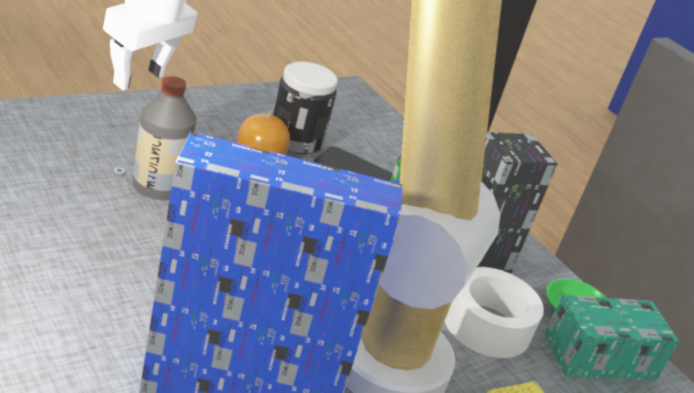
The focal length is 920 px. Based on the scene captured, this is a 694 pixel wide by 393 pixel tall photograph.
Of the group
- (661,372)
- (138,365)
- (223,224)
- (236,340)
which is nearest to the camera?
(223,224)

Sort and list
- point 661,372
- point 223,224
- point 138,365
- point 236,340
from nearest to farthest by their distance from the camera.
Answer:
point 223,224, point 236,340, point 138,365, point 661,372

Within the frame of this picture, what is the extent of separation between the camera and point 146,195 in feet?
3.91

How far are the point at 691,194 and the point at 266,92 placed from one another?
127.0cm

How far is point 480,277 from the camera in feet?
3.74

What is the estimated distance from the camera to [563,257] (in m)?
2.67

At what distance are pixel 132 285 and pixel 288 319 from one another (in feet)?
0.90

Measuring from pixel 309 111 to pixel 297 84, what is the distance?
44mm

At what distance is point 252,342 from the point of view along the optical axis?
86.8cm

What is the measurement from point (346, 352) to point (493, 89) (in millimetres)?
1759

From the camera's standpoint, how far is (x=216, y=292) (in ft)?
2.75

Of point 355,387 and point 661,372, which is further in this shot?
point 661,372

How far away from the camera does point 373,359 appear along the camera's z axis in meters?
0.99

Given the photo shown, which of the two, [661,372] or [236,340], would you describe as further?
[661,372]

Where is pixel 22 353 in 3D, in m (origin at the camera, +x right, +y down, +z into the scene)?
(-0.328, 0.158, 0.924)

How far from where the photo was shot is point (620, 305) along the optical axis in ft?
3.69

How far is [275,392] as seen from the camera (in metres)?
0.90

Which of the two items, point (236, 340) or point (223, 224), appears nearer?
point (223, 224)

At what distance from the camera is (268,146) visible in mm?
1284

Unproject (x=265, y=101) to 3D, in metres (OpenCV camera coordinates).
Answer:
(-0.132, -0.155, 1.488)

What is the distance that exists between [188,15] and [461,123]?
1.092 feet

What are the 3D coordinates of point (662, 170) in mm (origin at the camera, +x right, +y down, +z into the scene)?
(809, -66, 2348)

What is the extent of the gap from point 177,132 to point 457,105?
1.458 ft
